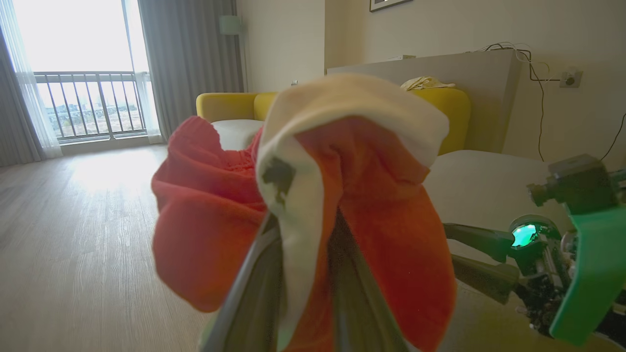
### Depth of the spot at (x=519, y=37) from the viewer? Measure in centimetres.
approximately 129.3 cm

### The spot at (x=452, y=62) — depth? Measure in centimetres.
approximately 139.7 cm

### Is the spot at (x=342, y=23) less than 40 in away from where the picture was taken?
no

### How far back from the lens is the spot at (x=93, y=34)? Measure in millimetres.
approximately 2616 mm

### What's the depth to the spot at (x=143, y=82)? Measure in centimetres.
approximately 303.9 cm

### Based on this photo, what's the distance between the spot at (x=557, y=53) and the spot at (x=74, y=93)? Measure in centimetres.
approximately 428.3 cm

